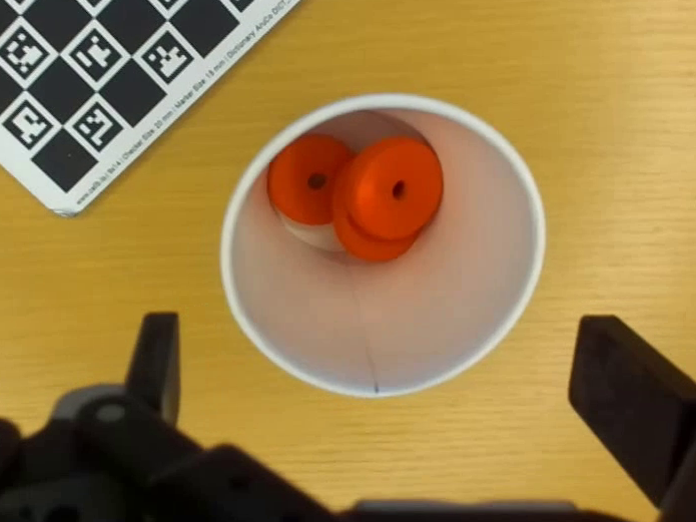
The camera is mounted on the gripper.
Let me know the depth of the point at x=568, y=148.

It's 31.9 centimetres away.

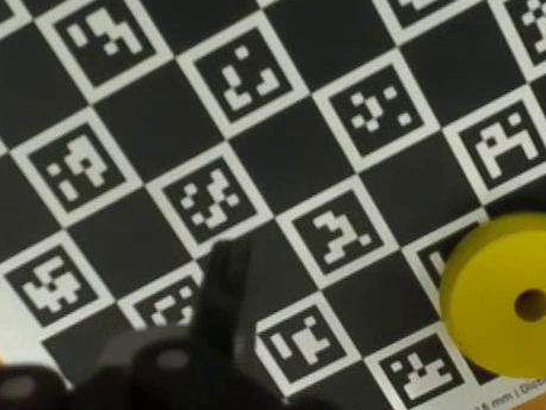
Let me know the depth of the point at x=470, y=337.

It's 18.7 centimetres away.

